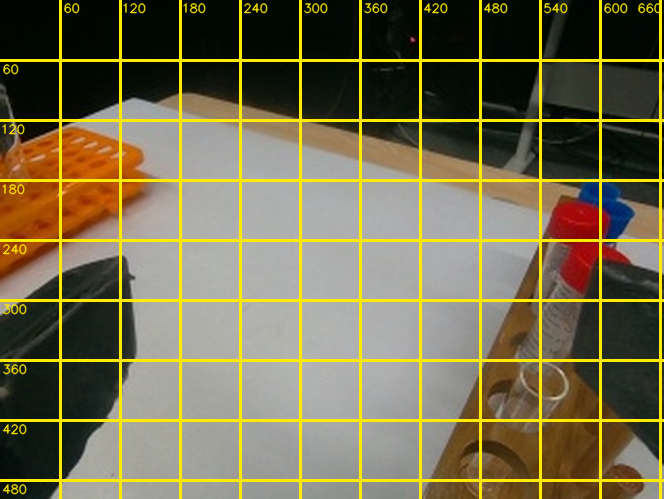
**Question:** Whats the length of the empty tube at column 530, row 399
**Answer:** 2.8 centimeters

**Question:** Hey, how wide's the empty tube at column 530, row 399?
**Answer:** 1.6 centimeters

